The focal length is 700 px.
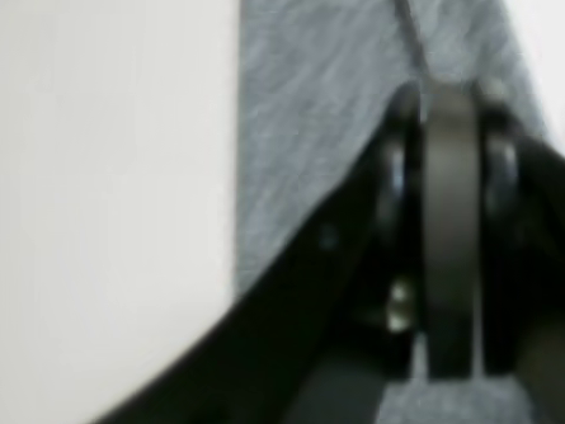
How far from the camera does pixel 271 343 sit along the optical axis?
0.070 metres

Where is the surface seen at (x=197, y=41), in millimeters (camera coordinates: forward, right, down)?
(257, -29, -61)

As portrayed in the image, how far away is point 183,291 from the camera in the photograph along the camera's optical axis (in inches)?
9.23

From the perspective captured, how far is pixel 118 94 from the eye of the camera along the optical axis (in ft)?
0.866

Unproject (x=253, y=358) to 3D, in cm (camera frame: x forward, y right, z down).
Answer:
(6.8, -0.2, 1.3)

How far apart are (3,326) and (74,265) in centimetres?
2.8

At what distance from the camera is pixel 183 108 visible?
0.251m

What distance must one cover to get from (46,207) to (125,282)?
4.2 cm

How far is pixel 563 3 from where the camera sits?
208 mm

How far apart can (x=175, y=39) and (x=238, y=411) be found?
216 mm

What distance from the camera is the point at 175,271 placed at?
237 millimetres

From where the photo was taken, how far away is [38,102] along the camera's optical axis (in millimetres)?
276

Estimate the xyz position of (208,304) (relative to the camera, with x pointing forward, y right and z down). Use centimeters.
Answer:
(22.9, -2.0, 2.7)

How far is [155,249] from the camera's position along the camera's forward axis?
242mm

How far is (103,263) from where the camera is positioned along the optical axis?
0.249 meters
